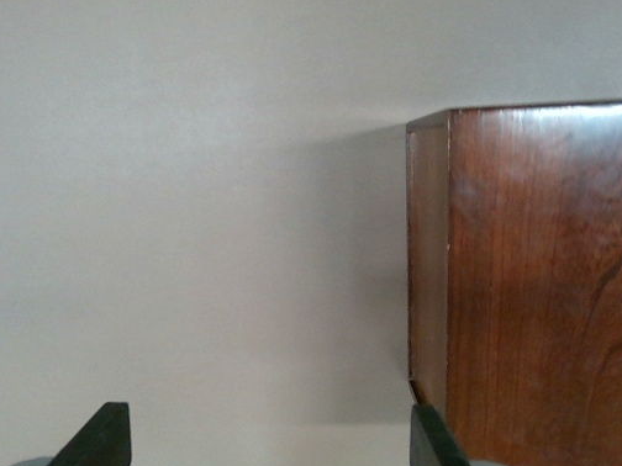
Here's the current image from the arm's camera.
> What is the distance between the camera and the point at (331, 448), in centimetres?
66.8 cm
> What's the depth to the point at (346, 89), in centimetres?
59.0 cm
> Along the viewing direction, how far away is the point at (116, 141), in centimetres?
61.0 cm
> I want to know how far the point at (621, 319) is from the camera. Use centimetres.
41.1 cm
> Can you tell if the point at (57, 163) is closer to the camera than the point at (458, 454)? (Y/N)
N
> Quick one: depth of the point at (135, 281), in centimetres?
63.8 cm
